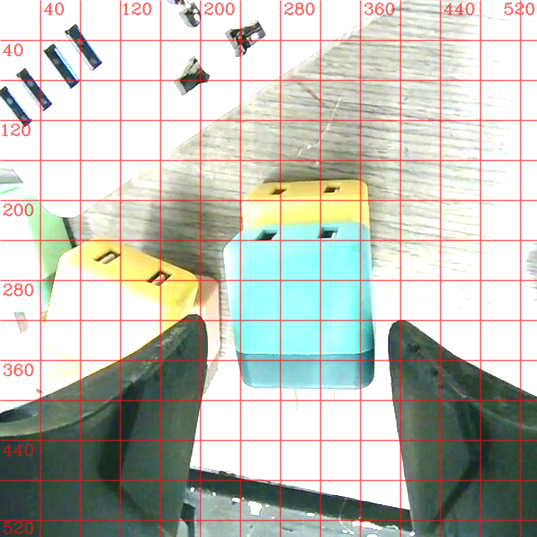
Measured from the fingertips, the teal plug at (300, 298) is 2.0 cm away.
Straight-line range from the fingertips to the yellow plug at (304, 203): 3.9 cm.
